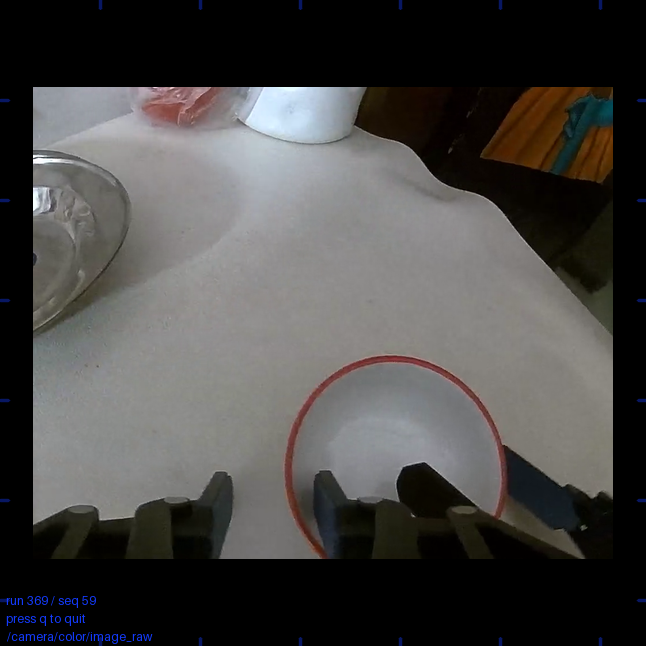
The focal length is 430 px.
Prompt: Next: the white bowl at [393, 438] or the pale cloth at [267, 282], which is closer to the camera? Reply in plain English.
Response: The white bowl is in front.

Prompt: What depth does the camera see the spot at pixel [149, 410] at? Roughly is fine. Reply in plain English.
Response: About 7 inches from the camera.

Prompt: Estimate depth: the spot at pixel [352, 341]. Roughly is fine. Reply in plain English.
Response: Maybe 9 inches.

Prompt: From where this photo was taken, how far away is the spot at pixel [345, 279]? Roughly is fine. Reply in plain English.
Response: Depth: 10 inches.

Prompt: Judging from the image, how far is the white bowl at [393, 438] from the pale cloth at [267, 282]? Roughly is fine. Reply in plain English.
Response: That's roughly 4 inches.

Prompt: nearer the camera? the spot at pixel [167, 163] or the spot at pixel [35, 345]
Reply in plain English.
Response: That's the spot at pixel [35, 345].

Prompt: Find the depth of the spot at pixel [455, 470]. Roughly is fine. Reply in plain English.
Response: 7 inches or so.

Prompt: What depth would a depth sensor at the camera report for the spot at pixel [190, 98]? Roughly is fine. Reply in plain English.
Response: Roughly 11 inches from the viewpoint.

